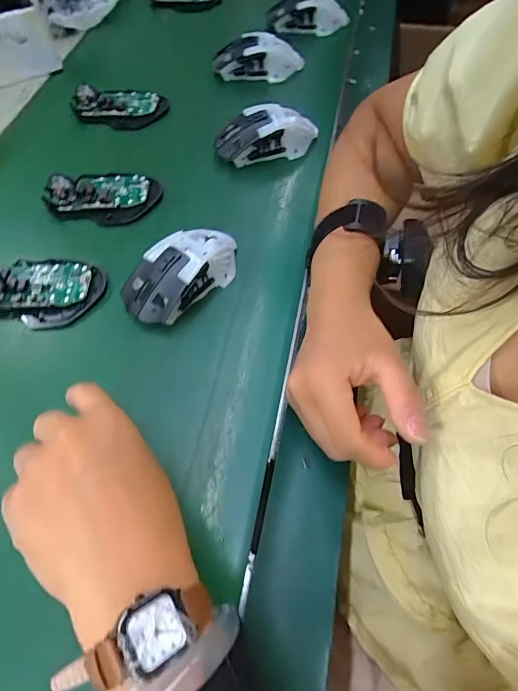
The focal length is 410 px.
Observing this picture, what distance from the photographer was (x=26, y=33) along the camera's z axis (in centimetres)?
54.1

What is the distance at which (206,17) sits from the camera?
70.1 centimetres

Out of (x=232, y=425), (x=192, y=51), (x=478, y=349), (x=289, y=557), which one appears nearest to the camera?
(x=478, y=349)

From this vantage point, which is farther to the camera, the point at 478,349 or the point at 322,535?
the point at 322,535

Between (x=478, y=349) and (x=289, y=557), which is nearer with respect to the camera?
(x=478, y=349)

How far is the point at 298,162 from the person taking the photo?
45.9cm

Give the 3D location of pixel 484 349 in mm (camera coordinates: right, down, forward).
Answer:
(120, 2, 221)

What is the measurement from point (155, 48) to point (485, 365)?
781 millimetres

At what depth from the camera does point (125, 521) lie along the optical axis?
0.185m

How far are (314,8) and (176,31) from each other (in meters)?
0.245

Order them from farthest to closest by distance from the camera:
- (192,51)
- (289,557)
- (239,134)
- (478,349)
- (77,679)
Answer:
1. (192,51)
2. (239,134)
3. (289,557)
4. (478,349)
5. (77,679)

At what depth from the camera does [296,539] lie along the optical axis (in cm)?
26.7

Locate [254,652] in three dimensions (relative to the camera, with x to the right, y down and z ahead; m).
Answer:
(-0.002, 0.175, 0.236)

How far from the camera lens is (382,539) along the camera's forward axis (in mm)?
318

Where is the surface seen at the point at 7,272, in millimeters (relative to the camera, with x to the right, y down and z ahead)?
(-225, -65, 370)

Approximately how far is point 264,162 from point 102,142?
8.64 inches

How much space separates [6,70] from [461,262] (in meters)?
0.649

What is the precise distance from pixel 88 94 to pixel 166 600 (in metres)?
0.551

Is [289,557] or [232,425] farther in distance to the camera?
[232,425]

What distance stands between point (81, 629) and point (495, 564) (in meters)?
0.177

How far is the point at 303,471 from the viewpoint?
28.5 cm

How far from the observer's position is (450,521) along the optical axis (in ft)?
0.697

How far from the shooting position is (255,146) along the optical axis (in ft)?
1.431
